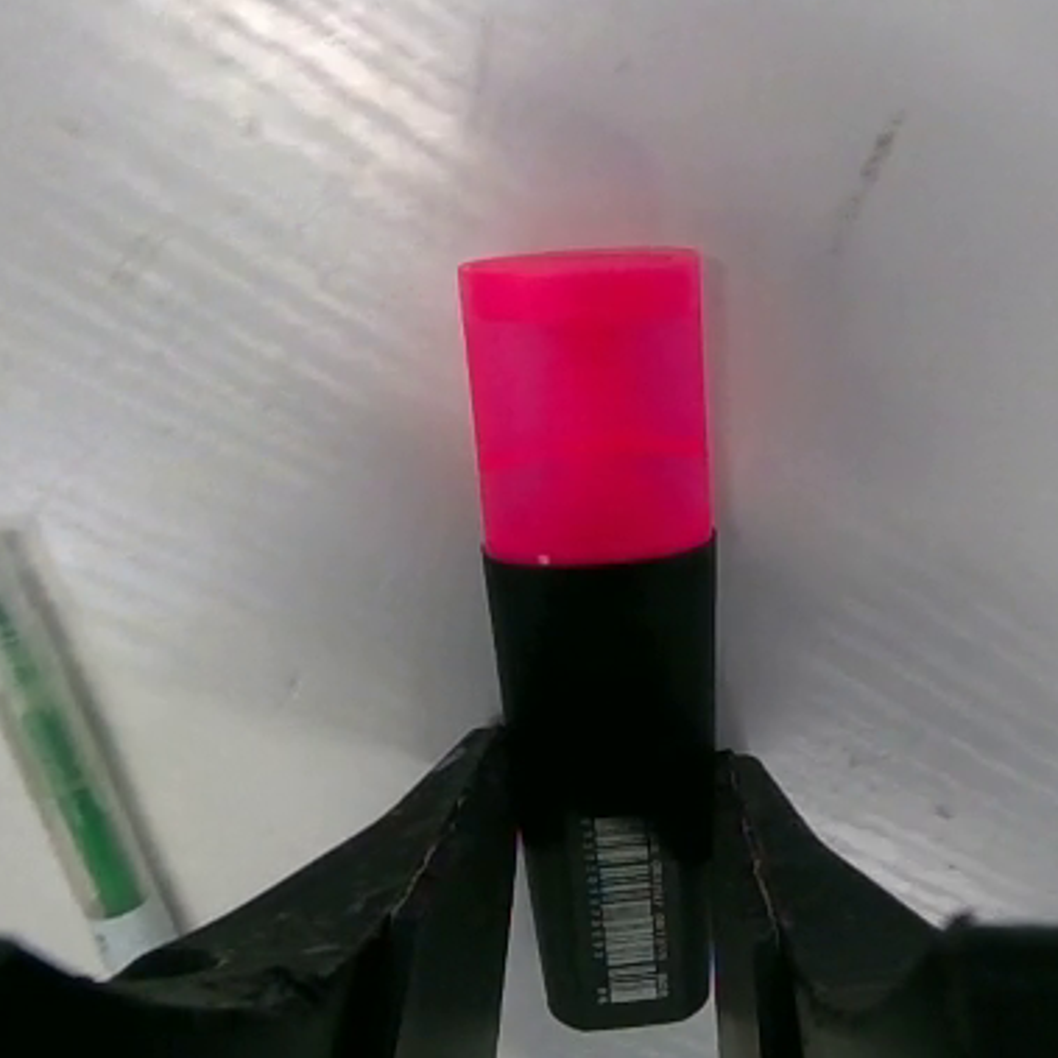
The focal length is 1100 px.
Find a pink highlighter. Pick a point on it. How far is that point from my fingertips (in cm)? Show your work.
Where the fingertips would meet: at (614, 769), depth ≈ 14.9 cm
Pink highlighter: at (582, 336), depth ≈ 11.4 cm
Forward = object depth - fingertip depth = 11.4 - 14.9 = -3.5 cm
Right of the fingertips ≈ -0.2 cm
Down from the fingertips ≈ -4.9 cm
Distance = √(forward² + right² + down²) = √((-3.5)² + (-0.2)² + (-4.9)²) = 6.0 cm
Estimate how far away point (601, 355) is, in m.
0.115
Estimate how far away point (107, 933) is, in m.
0.155
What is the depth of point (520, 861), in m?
0.157
